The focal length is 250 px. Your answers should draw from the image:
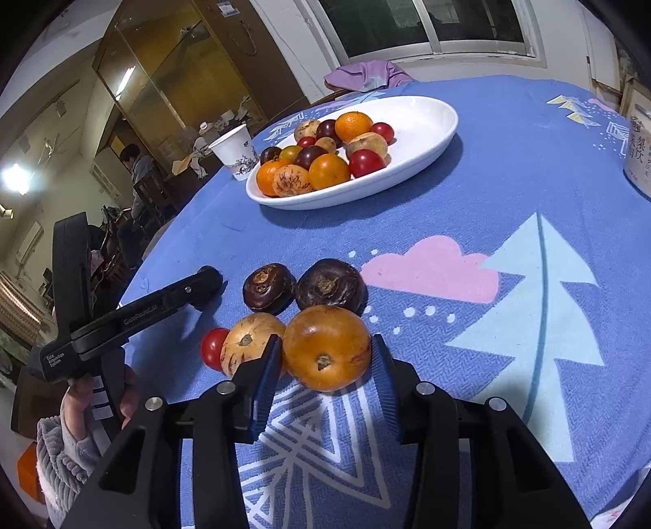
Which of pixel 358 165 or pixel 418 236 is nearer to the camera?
pixel 418 236

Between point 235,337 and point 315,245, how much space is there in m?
0.103

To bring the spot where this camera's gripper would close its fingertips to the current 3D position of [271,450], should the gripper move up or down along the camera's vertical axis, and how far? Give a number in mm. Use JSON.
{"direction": "down", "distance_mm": 63}

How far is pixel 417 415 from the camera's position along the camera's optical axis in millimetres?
66

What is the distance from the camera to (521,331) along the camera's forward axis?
0.101 meters

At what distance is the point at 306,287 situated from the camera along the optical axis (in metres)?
0.152

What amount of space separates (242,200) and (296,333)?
27.7 centimetres

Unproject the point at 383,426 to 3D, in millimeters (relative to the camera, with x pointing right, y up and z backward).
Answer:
(28, -74, -106)

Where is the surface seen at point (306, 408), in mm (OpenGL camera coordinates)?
(-12, -74, -127)

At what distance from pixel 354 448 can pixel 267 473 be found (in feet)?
0.179

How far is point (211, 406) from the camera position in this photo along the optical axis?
6.4cm

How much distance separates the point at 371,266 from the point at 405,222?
0.046 metres

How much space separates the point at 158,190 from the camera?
147.6 centimetres

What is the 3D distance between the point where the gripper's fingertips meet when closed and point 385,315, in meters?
0.039

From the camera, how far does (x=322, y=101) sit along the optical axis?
0.952m

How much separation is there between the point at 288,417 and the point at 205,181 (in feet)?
5.002

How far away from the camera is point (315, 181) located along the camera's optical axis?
0.207 metres

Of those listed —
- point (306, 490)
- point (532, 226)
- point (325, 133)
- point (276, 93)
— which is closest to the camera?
point (306, 490)

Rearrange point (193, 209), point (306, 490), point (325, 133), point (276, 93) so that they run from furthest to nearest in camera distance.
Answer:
point (276, 93) → point (193, 209) → point (325, 133) → point (306, 490)

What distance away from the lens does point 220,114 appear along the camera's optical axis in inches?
50.75

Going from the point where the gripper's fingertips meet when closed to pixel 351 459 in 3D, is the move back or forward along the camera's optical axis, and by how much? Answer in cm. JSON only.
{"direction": "back", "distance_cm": 2.9}

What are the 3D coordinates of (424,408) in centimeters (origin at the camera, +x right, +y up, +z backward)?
(3.1, -4.2, -6.7)

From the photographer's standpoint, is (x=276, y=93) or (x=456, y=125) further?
(x=276, y=93)

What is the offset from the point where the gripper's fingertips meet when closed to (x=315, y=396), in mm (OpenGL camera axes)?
(-8, -31, -1)

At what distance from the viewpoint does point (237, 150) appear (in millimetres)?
346

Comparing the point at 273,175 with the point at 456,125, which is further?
the point at 273,175

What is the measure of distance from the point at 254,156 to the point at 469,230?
355mm
